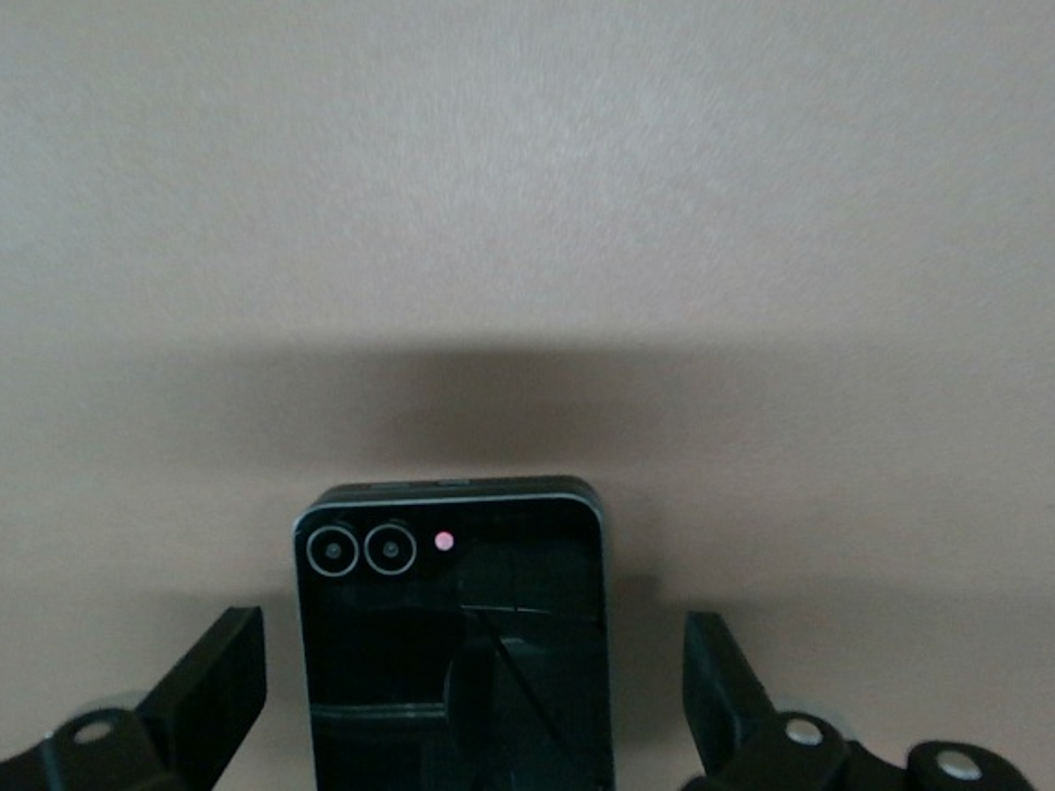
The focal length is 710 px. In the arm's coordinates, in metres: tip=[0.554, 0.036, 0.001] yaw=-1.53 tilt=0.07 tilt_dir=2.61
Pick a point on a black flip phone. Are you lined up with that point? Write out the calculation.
Black flip phone: at (452, 593)
Where the gripper would land: (476, 627)
Offset right in the picture: about -0.002 m
Offset up in the picture: about 0.019 m
Picture right, in the arm's axes = (cos(yaw), sin(yaw)) = (cos(-1.53), sin(-1.53)) = (0.041, -0.999)
Picture up, in the arm's axes = (-sin(yaw), cos(yaw)) = (0.999, 0.041)
Move = offset right * picture right + offset up * picture up = -0.002 * (0.041, -0.999) + 0.019 * (0.999, 0.041) = (0.019, 0.003) m
New position = tip + move = (0.554, 0.036) + (0.019, 0.003) = (0.573, 0.039) m
Distance to move = sqrt(0.019^2 + 0.003^2) = 0.019 m
Lined up (within 0.02 m)? 0.019 < 0.02, so yes
